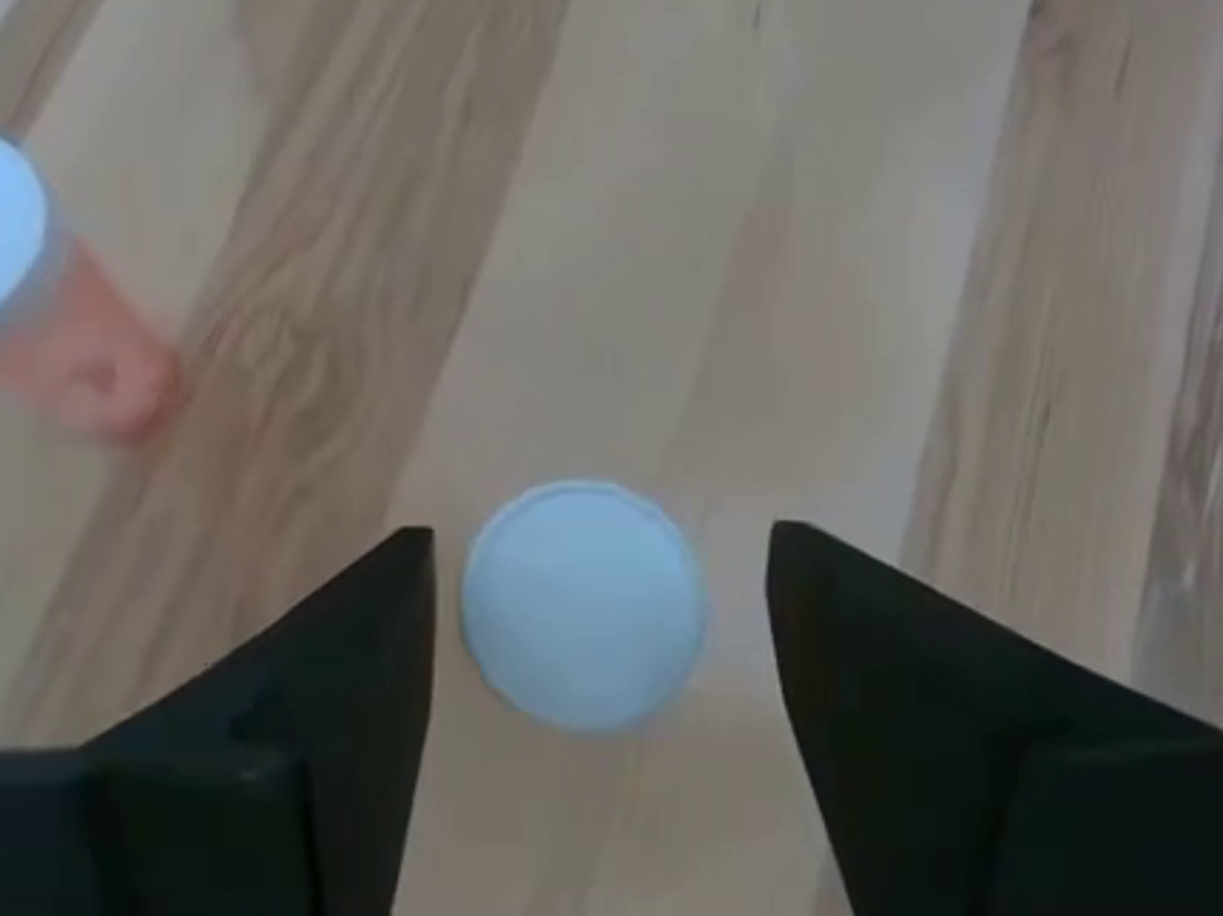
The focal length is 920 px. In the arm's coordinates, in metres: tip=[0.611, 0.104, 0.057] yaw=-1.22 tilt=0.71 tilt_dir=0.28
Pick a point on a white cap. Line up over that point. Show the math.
White cap: at (584, 601)
Spot straight below the gripper: (574, 565)
Gap right in the picture ≈ -0.001 m
Gap up in the picture ≈ -0.006 m
Picture right, in the arm's axes = (cos(yaw), sin(yaw)) = (cos(-1.22), sin(-1.22)) = (0.344, -0.939)
Picture up, in the arm's axes = (-sin(yaw), cos(yaw)) = (0.939, 0.344)
Move = gap right × picture right + gap up × picture up = -0.001 × (0.344, -0.939) + (-0.006) × (0.939, 0.344) = (-0.006, -0.001) m
New position = tip + move = (0.611, 0.104) + (-0.006, -0.001) = (0.605, 0.103) m
Distance to move = √((-0.006)² + (-0.001)²) = 0.006 m
Lined up already (within 0.02 m)? 0.006 < 0.02, so yes
